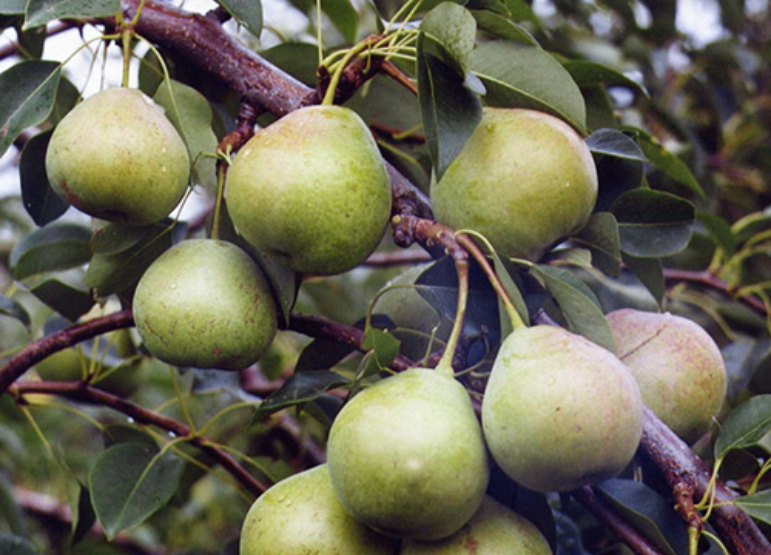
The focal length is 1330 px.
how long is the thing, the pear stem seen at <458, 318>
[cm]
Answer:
About 5.1 cm
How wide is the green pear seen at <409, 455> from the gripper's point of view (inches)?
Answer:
About 2.6 in
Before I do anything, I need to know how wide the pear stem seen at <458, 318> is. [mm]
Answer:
About 4 mm
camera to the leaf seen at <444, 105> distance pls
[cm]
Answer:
About 59.1 cm
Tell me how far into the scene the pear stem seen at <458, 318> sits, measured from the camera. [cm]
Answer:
About 58.5 cm
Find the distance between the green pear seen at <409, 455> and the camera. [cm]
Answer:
About 53.0 cm
